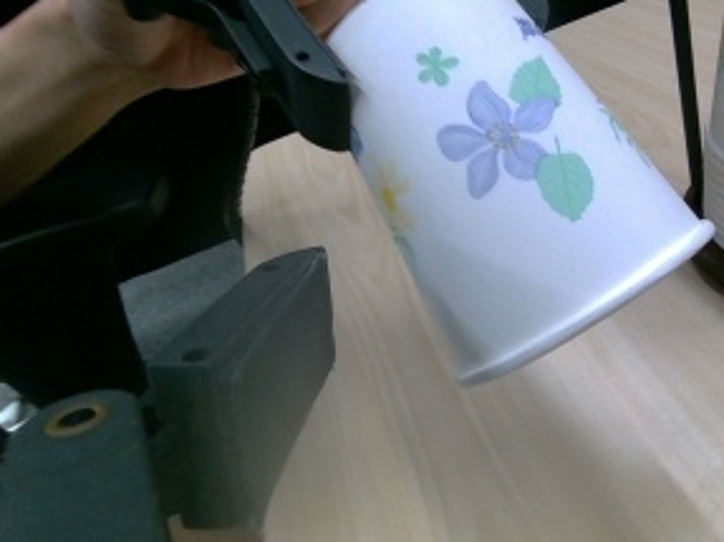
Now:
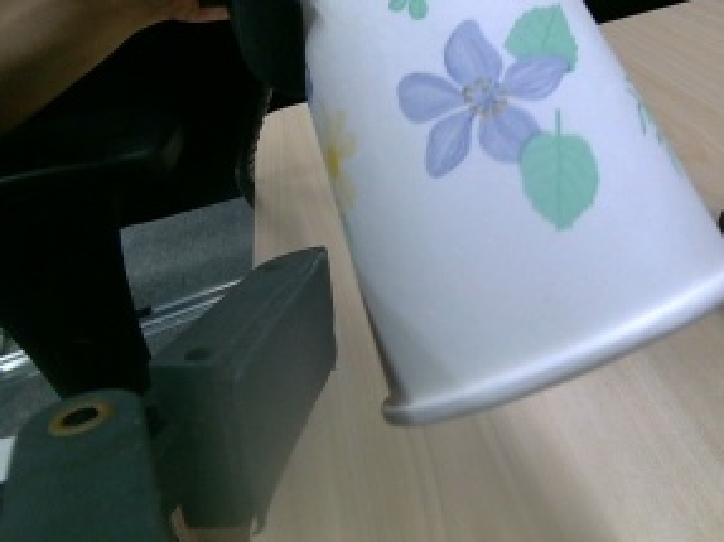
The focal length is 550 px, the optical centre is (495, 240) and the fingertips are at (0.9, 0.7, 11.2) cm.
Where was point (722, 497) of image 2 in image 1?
[702, 460]
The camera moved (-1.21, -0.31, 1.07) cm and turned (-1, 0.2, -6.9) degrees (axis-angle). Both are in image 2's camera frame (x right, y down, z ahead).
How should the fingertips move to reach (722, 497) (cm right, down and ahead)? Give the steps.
Match in image 1: (702, 460)
Lens distortion: small
Corrected for the turn = (702, 460) rotated by (1, -0.2, 6.9) degrees = (671, 472)
Parallax in x = 671 - 722 = -51 px
Pixels from centre = 671 - 495 = 176 px
Depth = (focal length × move right - pixels from centre × move ahead) / parallax = (550 × (-1.21) - 176 × 1.07) / (-51) = (-665.5 - 188.32) / (-51) = -853.82 / (-51) = 16.7 cm
Right of the camera = (x - centre x) × depth / focal length = (722 - 495) × 16.7 / 550 = 6.9 cm
Down from the camera = (y - centre y) × depth / focal length = (497 - 240) × 16.7 / 550 = 7.8 cm
From the fingertips = (right, down, depth) - fingertips = (6.9, 7.8, 16.7) - (0.9, 0.7, 11.2) = (6.0, 7.1, 5.5) cm
If I closed now, would that point be between the fingertips? no
